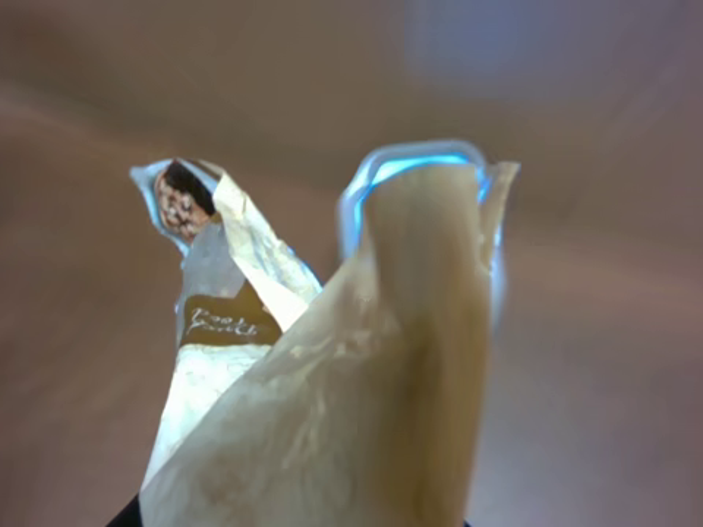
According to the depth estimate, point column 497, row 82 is 13.2 inches from the camera.
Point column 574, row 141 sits 13.9 inches from the camera.
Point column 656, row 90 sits 12.0 inches from the camera.
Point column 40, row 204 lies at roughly 17.6 inches from the camera.
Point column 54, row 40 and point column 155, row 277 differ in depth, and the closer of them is point column 155, row 277.
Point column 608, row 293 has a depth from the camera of 14.6 inches.
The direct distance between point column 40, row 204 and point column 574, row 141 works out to 18.9 inches.
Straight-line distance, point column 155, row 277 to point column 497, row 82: 12.1 inches.
